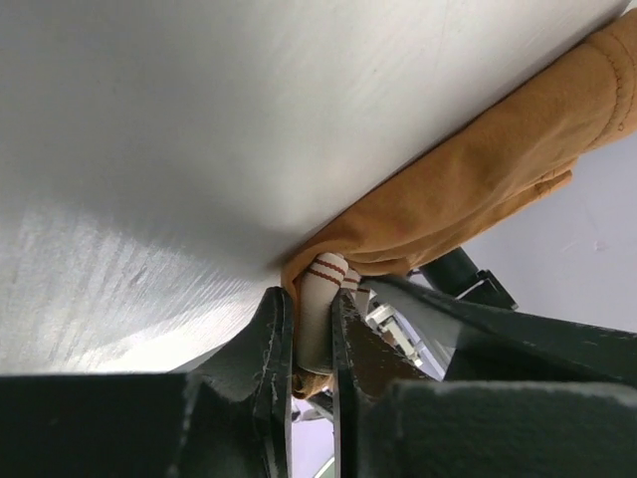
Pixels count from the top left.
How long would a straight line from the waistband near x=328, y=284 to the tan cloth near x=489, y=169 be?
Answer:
Approx. 0.065 m.
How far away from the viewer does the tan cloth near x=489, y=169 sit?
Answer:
Approx. 0.145 m.
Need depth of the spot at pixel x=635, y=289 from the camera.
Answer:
Approx. 0.761 m.
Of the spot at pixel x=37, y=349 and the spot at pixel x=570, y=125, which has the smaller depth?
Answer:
The spot at pixel x=37, y=349.
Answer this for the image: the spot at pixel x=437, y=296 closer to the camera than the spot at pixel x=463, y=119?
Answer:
No.
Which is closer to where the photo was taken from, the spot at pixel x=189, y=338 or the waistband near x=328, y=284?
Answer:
The waistband near x=328, y=284.
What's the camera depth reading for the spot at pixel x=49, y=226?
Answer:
Approx. 0.061 m.
